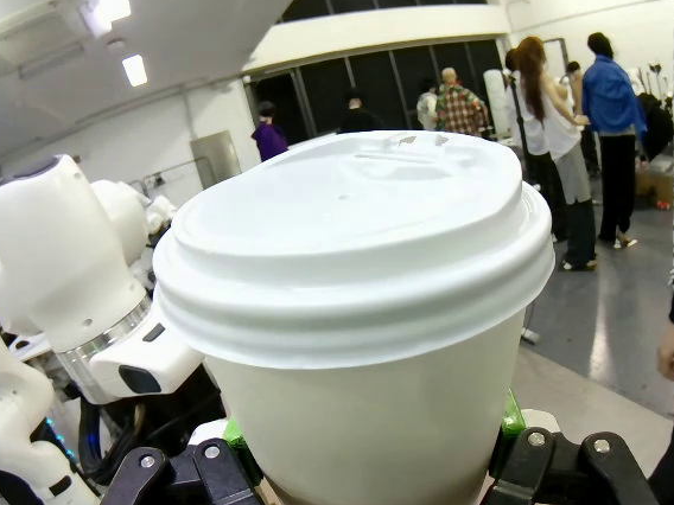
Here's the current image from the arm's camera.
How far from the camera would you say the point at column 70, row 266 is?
about 0.25m
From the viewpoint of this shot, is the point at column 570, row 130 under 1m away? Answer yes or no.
no
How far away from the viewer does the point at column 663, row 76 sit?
about 3.58m
